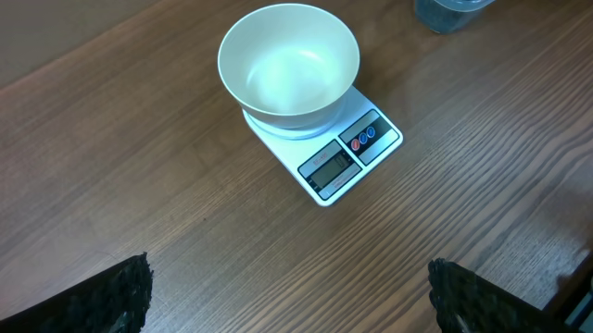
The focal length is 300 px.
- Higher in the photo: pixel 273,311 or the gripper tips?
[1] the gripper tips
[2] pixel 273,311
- 1
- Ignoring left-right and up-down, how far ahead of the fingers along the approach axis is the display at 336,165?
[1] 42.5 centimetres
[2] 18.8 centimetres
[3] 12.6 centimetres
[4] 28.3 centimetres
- 4
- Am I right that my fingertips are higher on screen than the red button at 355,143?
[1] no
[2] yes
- 1
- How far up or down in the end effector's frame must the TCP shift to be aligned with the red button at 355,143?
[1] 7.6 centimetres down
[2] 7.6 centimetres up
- 1
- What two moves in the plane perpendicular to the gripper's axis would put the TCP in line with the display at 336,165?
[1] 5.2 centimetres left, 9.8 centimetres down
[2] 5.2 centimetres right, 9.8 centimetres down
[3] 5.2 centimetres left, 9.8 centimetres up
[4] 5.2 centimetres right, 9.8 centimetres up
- 2
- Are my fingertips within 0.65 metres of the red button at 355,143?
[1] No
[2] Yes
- 2
